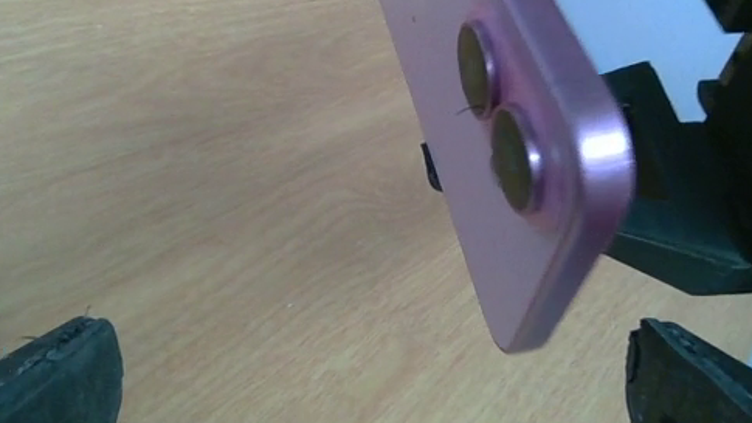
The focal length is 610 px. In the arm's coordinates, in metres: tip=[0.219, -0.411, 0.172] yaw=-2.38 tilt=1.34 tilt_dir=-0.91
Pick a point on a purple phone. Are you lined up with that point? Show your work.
Purple phone: pixel (521, 121)
Where the gripper would land if lowered straight down: below the picture
Error right in the picture ≈ 0.005 m
Error up in the picture ≈ 0.016 m
Picture right, in the arm's axes = (cos(yaw), sin(yaw)) = (cos(-2.38), sin(-2.38)) = (-0.724, -0.690)
Picture up, in the arm's axes = (-sin(yaw), cos(yaw)) = (0.690, -0.724)
Move = error right · picture right + error up · picture up = 0.005 · (-0.724, -0.690) + 0.016 · (0.690, -0.724) = (0.007, -0.015) m
Goal = tip + move = (0.219, -0.411) + (0.007, -0.015) = (0.226, -0.426) m
Length of the move = √(0.007² + (-0.015)²) = 0.017 m
Lined up (within 0.02 m)? 0.017 < 0.02, so yes
